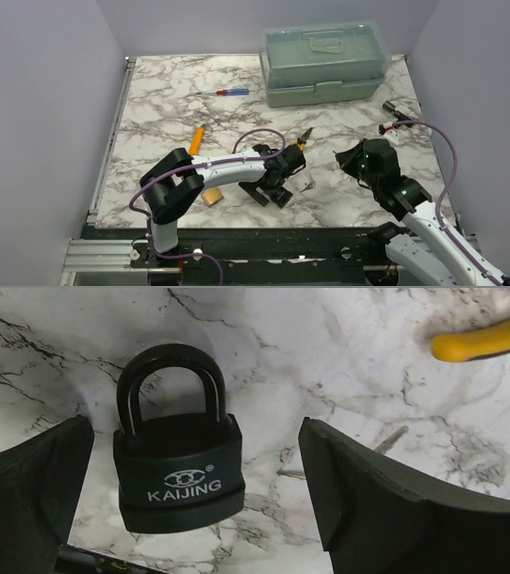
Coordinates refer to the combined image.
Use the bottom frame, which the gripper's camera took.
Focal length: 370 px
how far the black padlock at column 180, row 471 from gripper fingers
1.8cm
